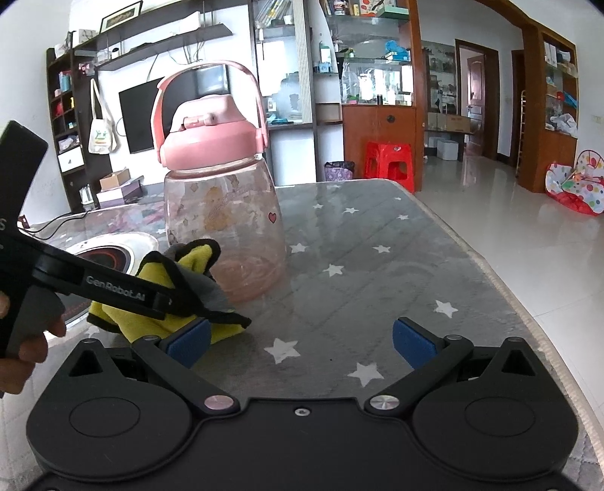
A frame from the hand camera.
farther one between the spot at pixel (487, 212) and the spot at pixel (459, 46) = spot at pixel (459, 46)
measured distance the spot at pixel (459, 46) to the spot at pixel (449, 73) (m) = 0.5
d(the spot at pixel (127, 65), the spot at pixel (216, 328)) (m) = 2.7
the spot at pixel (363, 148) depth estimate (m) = 2.2
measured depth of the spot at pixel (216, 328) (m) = 0.2
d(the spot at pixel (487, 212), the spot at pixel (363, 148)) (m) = 1.2
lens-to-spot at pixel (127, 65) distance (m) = 1.7
